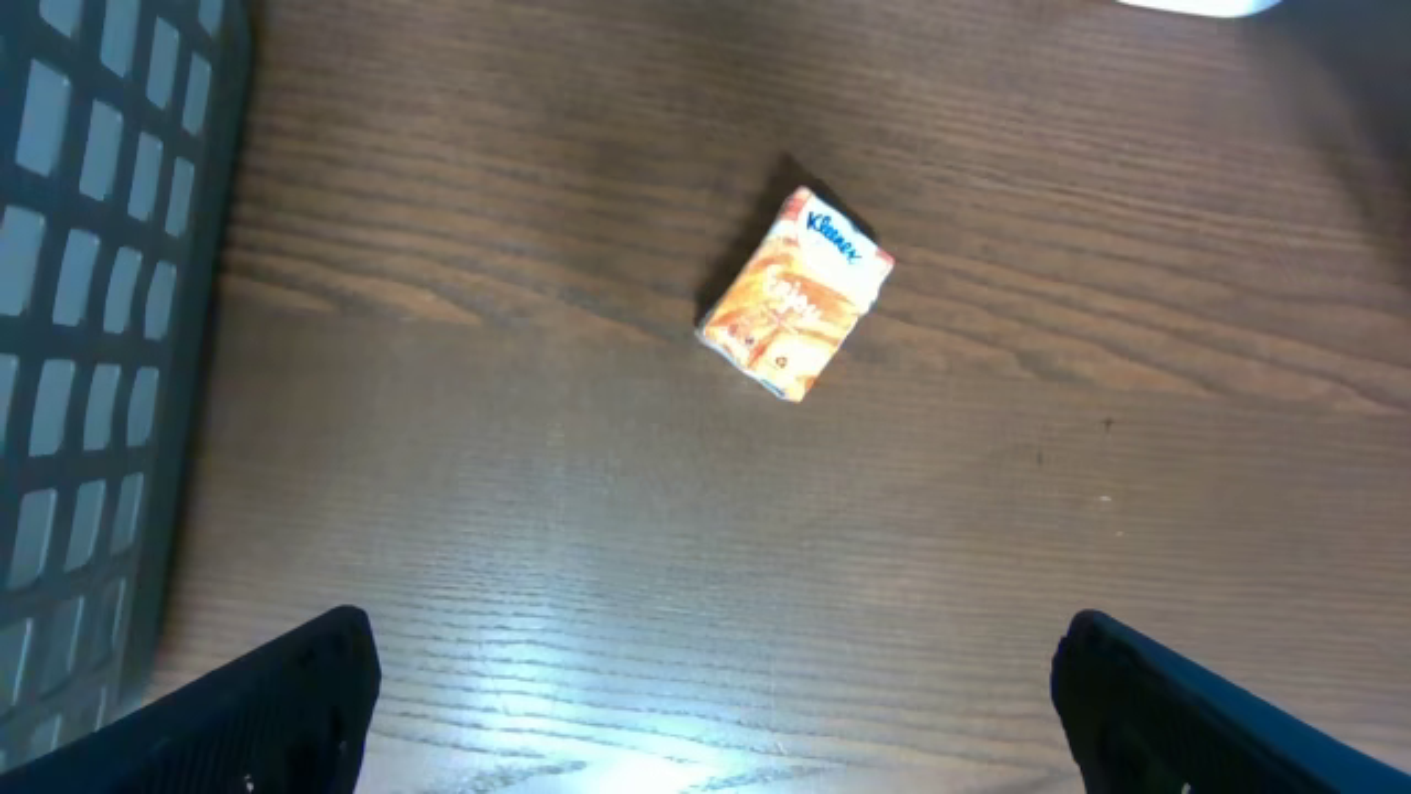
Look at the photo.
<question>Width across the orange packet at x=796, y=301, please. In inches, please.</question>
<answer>2.0 in.</answer>
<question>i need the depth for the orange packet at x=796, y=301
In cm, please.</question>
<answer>28.9 cm.</answer>
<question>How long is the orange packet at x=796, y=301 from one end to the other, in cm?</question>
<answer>7.4 cm.</answer>
